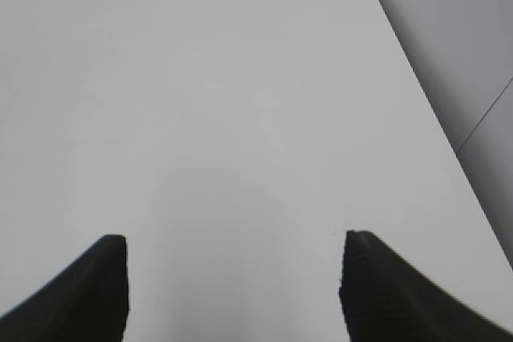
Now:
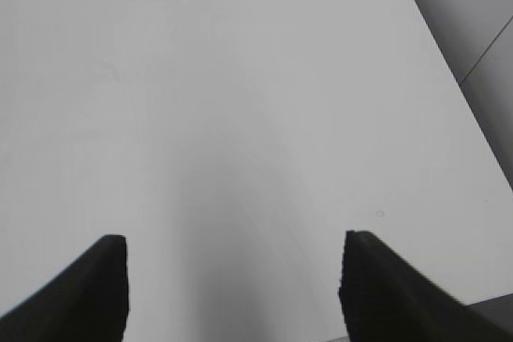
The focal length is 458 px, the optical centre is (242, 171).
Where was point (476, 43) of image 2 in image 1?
[469, 117]
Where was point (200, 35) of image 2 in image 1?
[220, 77]
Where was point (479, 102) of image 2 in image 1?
[471, 172]
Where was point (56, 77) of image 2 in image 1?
[84, 92]
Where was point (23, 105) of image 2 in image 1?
[48, 110]
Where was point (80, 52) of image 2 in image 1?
[109, 75]
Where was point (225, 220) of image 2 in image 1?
[221, 234]
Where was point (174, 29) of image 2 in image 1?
[197, 69]
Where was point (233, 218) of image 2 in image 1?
[229, 234]
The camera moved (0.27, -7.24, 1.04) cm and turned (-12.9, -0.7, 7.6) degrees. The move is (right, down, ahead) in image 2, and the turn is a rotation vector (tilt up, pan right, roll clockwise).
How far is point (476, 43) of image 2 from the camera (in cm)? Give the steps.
In image 1: (469, 117)
Lens distortion: small
Corrected for the turn = (469, 117) rotated by (12.9, 0.7, -7.6) degrees = (474, -26)
Parallax in y = -26 - 43 = -69 px
Pixels from centre = -26 - 171 = -197 px
Depth = (focal length * move down - pixels from centre * move ahead) / parallax = (458 * (-7.24) - (-197) * 1.04) / (-69) = (-3315.92 - (-204.88)) / (-69) = -3111.04 / (-69) = 45.1 cm
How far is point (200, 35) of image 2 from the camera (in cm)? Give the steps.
In image 1: (220, 77)
Lens distortion: small
Corrected for the turn = (220, 77) rotated by (12.9, 0.7, -7.6) degrees = (204, -33)
Parallax in y = -33 - 35 = -68 px
Pixels from centre = -33 - 171 = -204 px
Depth = (focal length * move down - pixels from centre * move ahead) / parallax = (458 * (-7.24) - (-204) * 1.04) / (-68) = (-3315.92 - (-212.16)) / (-68) = -3103.76 / (-68) = 45.6 cm
